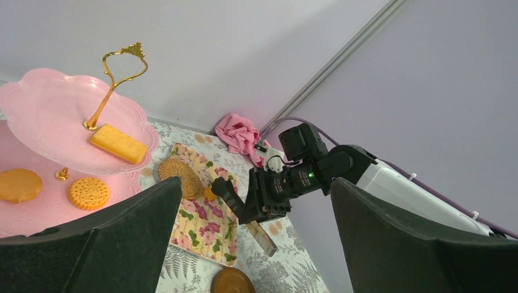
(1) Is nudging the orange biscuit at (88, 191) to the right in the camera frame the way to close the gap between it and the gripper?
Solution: Yes
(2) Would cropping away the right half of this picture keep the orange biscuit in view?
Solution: Yes
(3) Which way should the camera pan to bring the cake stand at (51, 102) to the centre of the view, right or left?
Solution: Left
